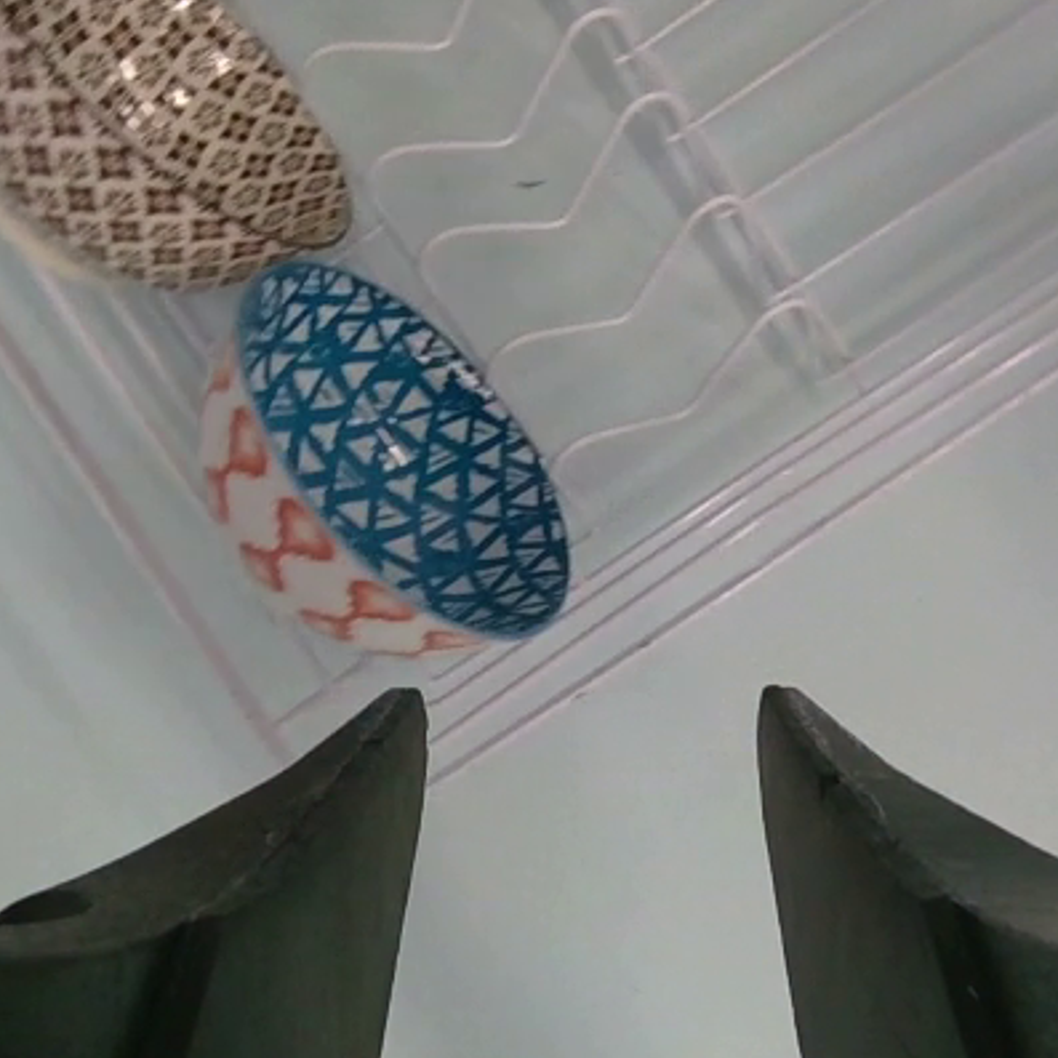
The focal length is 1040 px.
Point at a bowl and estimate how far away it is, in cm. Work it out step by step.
Position in the image: (382, 494)
Opposite edges: (245, 300), (484, 641)
Span in the image = sqrt((484 - 245)^2 + (641 - 300)^2) = 416 px
True span ≈ 10.1 cm
Distance = focal length * true span / span in the image = 1040 * 10.1 / 416 = 25.2 cm
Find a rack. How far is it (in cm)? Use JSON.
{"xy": [766, 214], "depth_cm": 34.8}
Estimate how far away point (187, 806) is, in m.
0.379
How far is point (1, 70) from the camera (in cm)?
22.5
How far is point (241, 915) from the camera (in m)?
0.077
